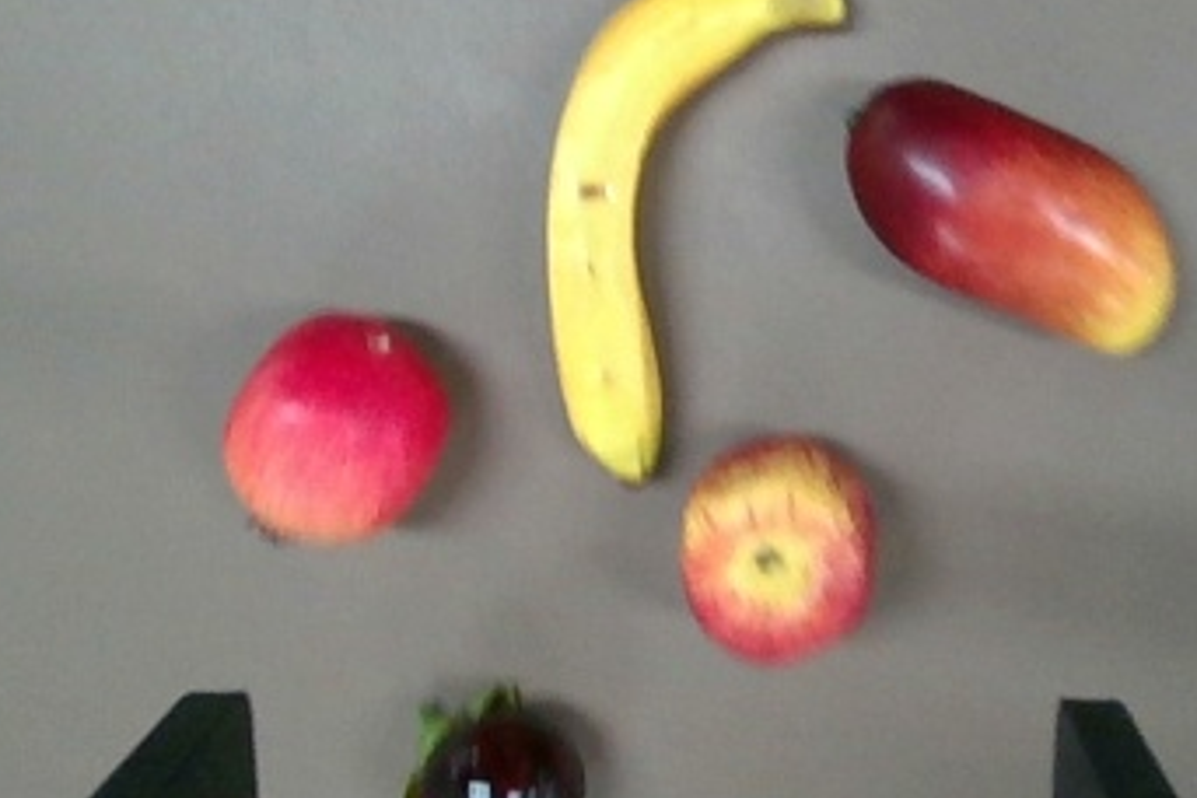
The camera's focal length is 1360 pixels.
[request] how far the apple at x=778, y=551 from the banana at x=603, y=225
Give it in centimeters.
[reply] 12.6
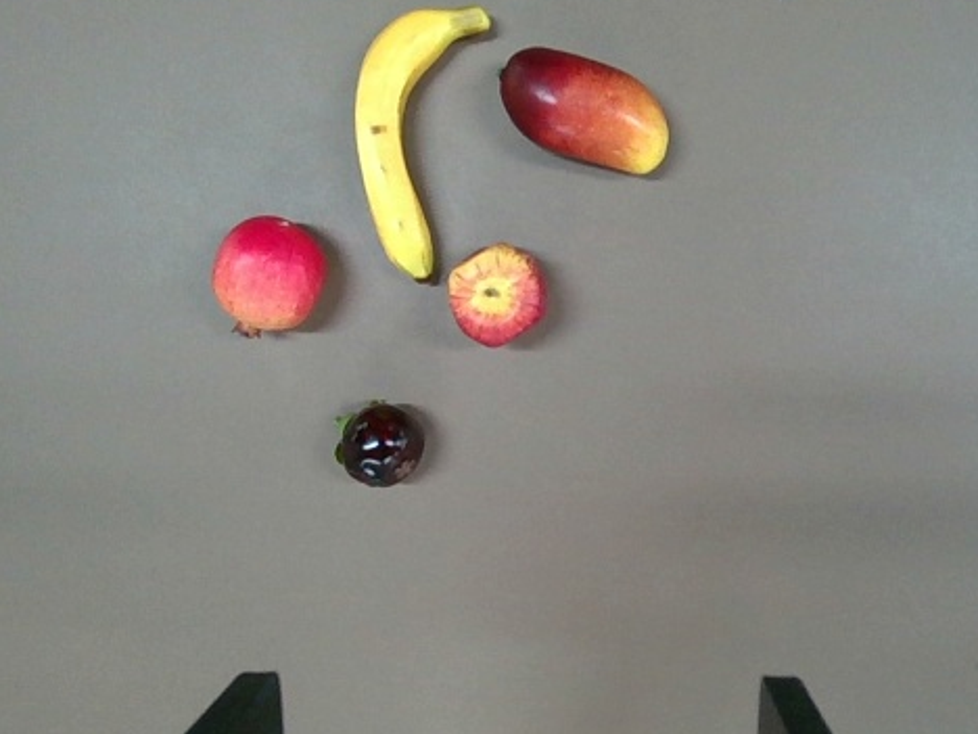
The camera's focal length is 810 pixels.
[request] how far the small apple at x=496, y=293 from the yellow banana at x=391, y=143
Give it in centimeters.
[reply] 13.1
